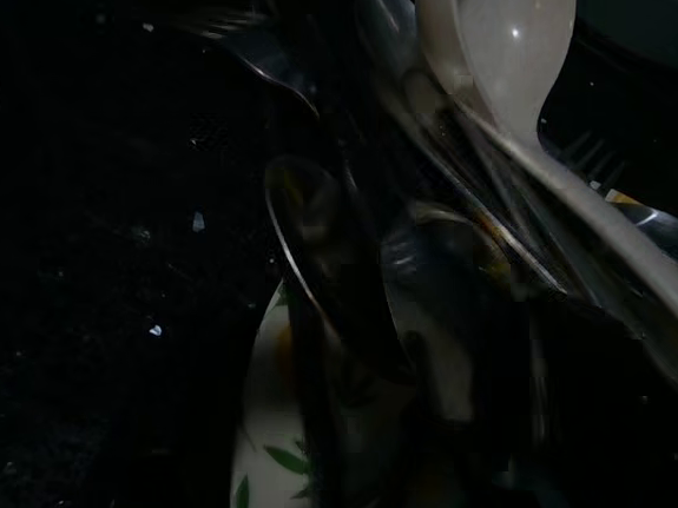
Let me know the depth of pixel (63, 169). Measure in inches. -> 5.5 in
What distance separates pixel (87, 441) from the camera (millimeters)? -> 80 mm
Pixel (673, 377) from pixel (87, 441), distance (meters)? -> 0.106 m
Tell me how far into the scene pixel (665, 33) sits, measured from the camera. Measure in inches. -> 9.1 in
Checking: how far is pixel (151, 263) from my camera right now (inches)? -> 4.4 in
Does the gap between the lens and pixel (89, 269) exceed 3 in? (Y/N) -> Y
